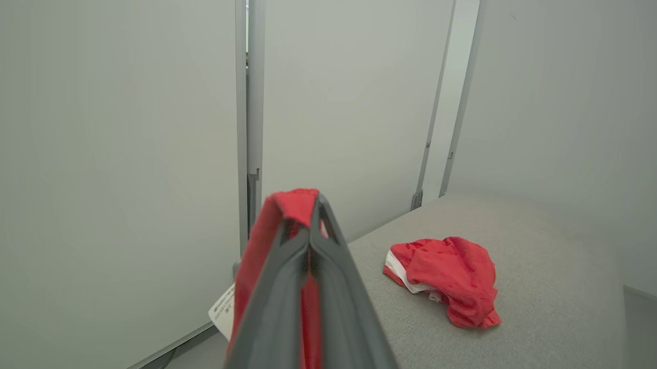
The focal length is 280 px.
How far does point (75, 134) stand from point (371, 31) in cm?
85.3

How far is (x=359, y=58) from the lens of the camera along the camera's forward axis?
90.9 cm

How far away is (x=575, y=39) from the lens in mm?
985

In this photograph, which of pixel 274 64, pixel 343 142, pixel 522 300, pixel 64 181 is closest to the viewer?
pixel 64 181

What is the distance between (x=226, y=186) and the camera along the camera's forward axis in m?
0.696

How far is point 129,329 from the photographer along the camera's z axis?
60.3 cm

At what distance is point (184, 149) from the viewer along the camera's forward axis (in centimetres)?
58.9

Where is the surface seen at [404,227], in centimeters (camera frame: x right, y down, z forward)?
(22.1, 12.4, 82.1)

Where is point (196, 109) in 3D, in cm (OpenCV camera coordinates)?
(-28.4, -16.1, 58.5)

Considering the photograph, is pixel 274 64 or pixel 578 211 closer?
pixel 274 64

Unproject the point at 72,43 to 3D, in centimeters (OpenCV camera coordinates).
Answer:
(-40.5, -22.4, 40.6)

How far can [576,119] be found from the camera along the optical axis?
3.373ft

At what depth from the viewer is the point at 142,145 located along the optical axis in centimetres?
52.5

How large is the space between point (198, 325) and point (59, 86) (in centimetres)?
64.5

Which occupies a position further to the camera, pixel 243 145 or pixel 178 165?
pixel 243 145

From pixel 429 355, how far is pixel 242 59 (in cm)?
67.8

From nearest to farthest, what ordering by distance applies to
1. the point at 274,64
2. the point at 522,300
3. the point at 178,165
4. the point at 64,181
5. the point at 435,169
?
the point at 64,181, the point at 522,300, the point at 178,165, the point at 274,64, the point at 435,169

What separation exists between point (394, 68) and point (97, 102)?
94.2 centimetres

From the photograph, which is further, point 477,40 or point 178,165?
point 477,40

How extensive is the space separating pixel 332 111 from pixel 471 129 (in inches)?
31.32

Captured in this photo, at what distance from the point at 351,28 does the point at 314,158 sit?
0.411 m

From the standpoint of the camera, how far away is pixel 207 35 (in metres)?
0.559

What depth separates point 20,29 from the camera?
35.6cm
